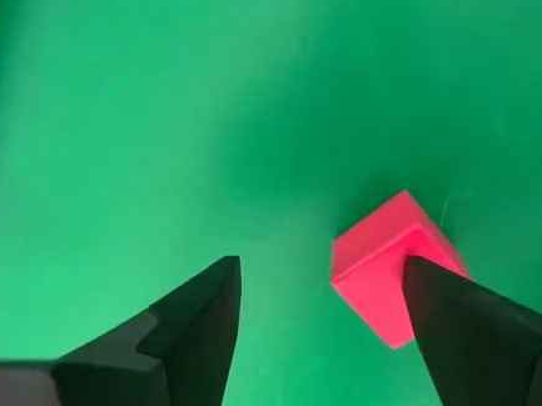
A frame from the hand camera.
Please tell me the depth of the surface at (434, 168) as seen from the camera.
4.8 in
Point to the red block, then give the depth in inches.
(397, 282), 4.3 in
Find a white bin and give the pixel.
can't see any white bin
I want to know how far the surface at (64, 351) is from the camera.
7.0 in
